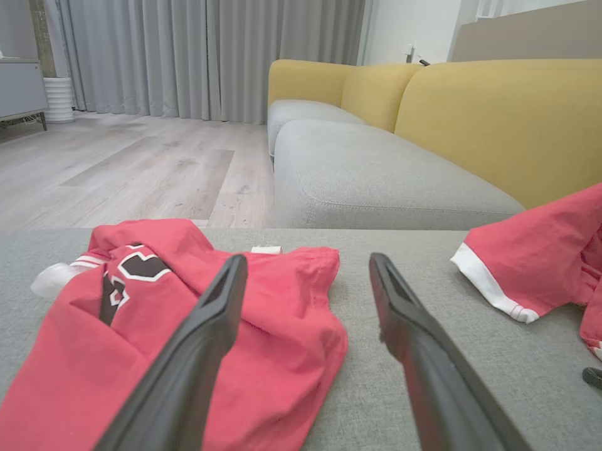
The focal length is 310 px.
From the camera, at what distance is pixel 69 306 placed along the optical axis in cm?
17.4

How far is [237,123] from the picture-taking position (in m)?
3.341

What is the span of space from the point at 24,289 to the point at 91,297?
4.86 inches

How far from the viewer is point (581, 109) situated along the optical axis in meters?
0.640

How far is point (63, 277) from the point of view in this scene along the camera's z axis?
0.713 ft

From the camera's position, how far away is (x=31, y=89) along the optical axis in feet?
6.943

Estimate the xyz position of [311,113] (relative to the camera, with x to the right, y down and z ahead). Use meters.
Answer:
(0.066, -0.670, 1.859)

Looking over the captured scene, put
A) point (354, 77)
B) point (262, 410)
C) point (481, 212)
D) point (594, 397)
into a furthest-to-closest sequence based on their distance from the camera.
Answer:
point (354, 77), point (481, 212), point (594, 397), point (262, 410)

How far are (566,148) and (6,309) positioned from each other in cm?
95.9

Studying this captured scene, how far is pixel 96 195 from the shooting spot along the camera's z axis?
133.6 cm

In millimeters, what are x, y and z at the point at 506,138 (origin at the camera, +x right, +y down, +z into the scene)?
(571, -242, 843)

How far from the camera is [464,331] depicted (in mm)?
233

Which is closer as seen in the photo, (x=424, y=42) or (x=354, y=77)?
(x=424, y=42)

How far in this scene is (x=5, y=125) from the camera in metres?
2.311

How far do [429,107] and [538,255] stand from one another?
1.183 metres

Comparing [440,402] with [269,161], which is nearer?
[440,402]

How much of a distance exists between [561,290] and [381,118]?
1.593 m

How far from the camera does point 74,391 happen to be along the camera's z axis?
149 mm

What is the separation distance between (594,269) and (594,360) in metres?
0.087

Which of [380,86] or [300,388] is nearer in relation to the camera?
[300,388]

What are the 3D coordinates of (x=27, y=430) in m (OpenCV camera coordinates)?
(-0.129, 0.096, 0.134)

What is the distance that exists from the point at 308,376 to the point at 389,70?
1.885 metres

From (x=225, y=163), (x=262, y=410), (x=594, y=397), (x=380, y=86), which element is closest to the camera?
(x=262, y=410)
